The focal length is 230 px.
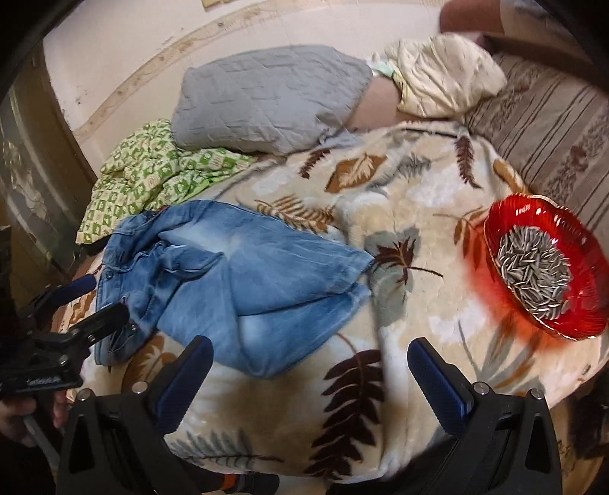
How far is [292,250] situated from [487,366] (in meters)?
0.23

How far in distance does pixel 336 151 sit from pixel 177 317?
0.46 m

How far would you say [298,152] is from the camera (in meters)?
0.51

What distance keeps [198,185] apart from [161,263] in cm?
40.5

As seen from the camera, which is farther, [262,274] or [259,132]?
[259,132]

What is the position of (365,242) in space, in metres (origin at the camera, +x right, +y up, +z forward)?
(0.060, 0.027, 0.236)

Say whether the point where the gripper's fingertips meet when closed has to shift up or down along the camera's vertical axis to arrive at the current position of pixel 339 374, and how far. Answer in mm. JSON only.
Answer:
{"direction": "down", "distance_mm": 56}

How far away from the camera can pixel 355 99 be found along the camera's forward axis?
50.3cm

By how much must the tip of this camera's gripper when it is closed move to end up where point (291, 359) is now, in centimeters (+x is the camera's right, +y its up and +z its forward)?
(-1.6, -4.3, 6.5)

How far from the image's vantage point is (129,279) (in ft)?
1.12

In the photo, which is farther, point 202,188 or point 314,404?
point 202,188

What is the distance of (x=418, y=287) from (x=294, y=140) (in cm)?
43.3

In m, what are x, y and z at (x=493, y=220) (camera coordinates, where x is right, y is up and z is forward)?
(0.214, 0.055, 0.203)

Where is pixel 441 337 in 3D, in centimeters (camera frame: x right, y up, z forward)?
(12.1, -6.3, 18.2)

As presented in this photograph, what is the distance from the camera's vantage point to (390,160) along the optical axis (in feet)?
1.33

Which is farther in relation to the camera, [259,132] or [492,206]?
[259,132]

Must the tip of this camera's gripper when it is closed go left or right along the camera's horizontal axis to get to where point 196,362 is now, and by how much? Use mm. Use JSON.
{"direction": "left", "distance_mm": 51}

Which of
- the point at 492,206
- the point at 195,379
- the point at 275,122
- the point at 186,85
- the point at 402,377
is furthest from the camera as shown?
the point at 186,85

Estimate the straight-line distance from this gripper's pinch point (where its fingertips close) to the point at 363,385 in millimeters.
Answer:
92

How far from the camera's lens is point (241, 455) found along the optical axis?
0.540 feet

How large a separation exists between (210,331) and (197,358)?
0.12 metres

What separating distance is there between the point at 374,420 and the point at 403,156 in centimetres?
45.2

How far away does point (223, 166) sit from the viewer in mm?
572

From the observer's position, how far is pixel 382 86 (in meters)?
0.50

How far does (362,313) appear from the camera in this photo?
0.22 metres

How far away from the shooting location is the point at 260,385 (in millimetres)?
199

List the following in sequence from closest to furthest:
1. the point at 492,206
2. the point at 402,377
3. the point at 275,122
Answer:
the point at 402,377 → the point at 492,206 → the point at 275,122
